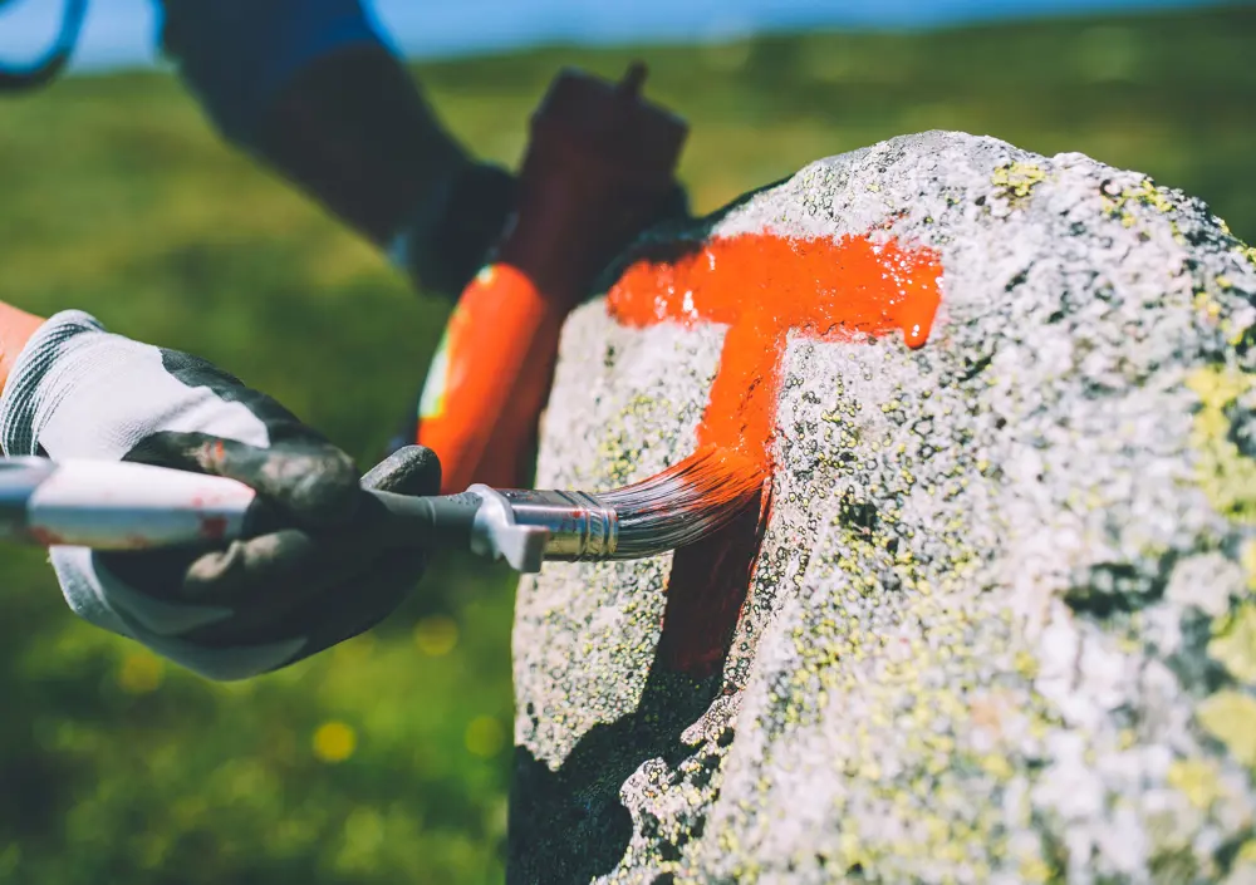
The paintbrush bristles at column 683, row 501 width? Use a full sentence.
The real-world width of the paintbrush bristles at column 683, row 501 is close to 0.030m.
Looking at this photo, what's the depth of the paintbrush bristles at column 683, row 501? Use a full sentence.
The picture puts the paintbrush bristles at column 683, row 501 at a depth of 0.561m.
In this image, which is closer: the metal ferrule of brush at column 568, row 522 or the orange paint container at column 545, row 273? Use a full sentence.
Of the two, the metal ferrule of brush at column 568, row 522 and the orange paint container at column 545, row 273, the one nearest the camera is the metal ferrule of brush.
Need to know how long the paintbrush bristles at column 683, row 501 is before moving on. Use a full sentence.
The longest side of the paintbrush bristles at column 683, row 501 is approximately 0.059m.
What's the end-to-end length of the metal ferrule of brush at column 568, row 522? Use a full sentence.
The physical length of the metal ferrule of brush at column 568, row 522 comes to roughly 0.045m.
